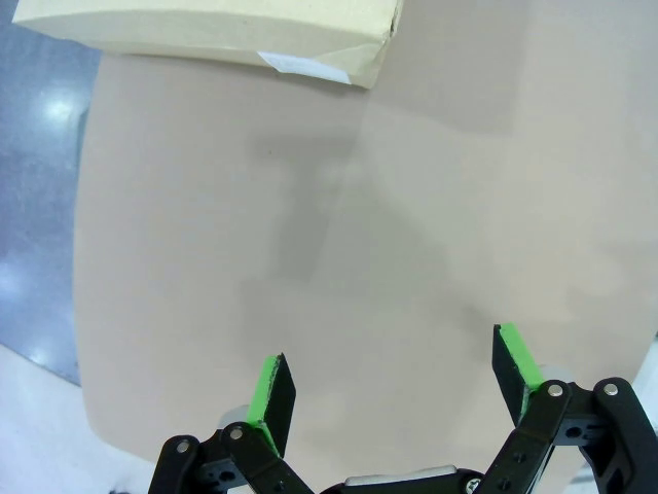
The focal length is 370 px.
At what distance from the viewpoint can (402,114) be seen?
0.835 ft

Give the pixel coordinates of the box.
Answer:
(217, 31)

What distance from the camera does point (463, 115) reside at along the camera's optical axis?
253mm

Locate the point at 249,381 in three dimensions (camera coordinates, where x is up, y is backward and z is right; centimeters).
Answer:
(-11.3, -31.2, -7.2)

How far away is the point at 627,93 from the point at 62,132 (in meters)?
1.62

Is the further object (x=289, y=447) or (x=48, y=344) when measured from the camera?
(x=48, y=344)

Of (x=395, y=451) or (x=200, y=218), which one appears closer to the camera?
(x=200, y=218)

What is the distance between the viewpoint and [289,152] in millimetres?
264

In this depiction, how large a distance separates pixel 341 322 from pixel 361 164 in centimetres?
12.4

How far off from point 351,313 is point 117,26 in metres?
0.26

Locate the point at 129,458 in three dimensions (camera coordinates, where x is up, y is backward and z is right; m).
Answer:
(-1.050, -1.510, -1.030)

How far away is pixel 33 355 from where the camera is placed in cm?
142.3

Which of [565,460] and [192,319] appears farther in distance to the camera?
[565,460]

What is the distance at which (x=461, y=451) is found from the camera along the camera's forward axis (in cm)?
32.9

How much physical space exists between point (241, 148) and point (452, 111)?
0.522 feet

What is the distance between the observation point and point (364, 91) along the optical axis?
25.1 centimetres

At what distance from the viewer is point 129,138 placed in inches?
10.32

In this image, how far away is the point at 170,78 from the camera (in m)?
0.25
